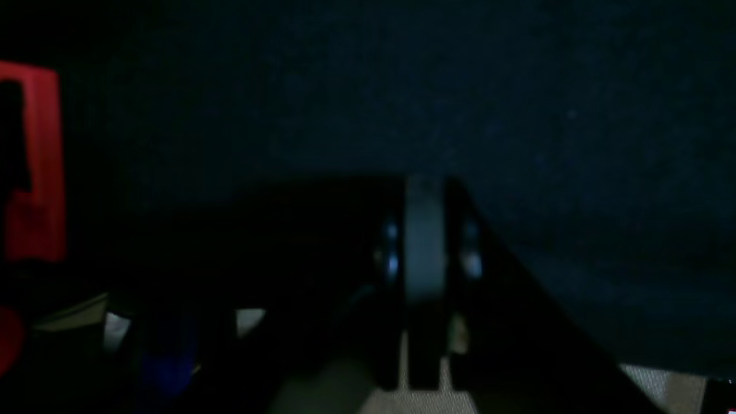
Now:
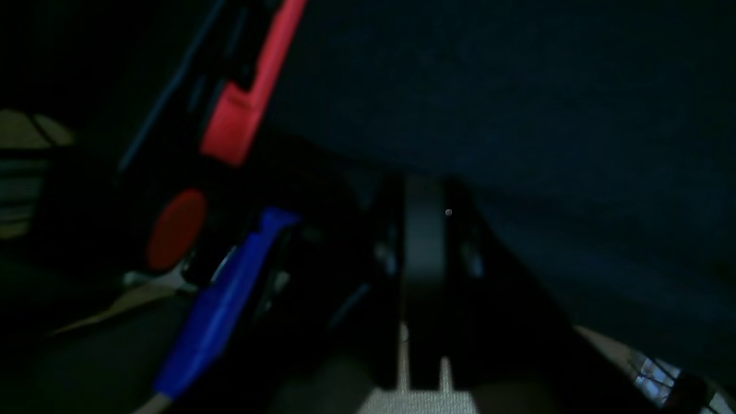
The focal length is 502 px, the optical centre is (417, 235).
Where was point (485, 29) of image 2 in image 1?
[217, 58]
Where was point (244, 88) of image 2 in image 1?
[28, 190]
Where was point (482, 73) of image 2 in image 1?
[231, 103]
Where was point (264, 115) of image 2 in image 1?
[66, 208]
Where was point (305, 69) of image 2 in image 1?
[83, 151]
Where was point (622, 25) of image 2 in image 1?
[342, 4]
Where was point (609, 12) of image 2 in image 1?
out of view
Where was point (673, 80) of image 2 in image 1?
[416, 46]
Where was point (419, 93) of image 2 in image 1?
[183, 143]
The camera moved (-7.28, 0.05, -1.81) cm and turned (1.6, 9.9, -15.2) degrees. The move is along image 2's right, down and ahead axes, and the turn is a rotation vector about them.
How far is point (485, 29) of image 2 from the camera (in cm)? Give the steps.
Same point in image 1: (217, 58)
Lens distortion: small
With the camera's turn undone = (217, 58) rotated by (-1.6, -9.9, 15.2) degrees = (170, -1)
Shift in x = 170 - 485 = -315 px
Pixels from centre = 170 - 417 = -247 px
Depth = (focal length · move right - pixels from centre · move ahead) / shift = (502 · (-7.28) - (-247) · (-1.81)) / (-315) = (-3654.56 - 447.07) / (-315) = -4101.63 / (-315) = 13.0 cm
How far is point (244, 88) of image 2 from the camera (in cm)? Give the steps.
Same point in image 1: (28, 190)
Lens distortion: small
With the camera's turn undone = (28, 190) rotated by (-1.6, -9.9, 15.2) degrees = (-100, 68)
Shift in x = -100 - 244 = -344 px
Pixels from centre = -100 - 417 = -517 px
Depth = (focal length · move right - pixels from centre · move ahead) / shift = (502 · (-7.28) - (-517) · (-1.81)) / (-344) = (-3654.56 - 935.77) / (-344) = -4590.33 / (-344) = 13.3 cm
